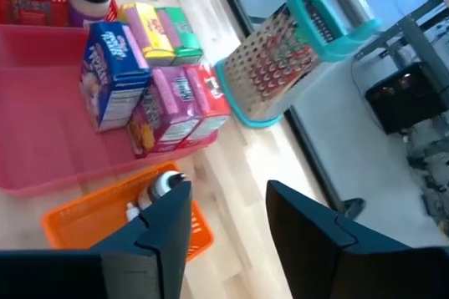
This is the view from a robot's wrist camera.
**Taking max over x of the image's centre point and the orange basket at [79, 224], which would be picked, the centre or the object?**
the centre

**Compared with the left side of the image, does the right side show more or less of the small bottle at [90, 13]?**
less

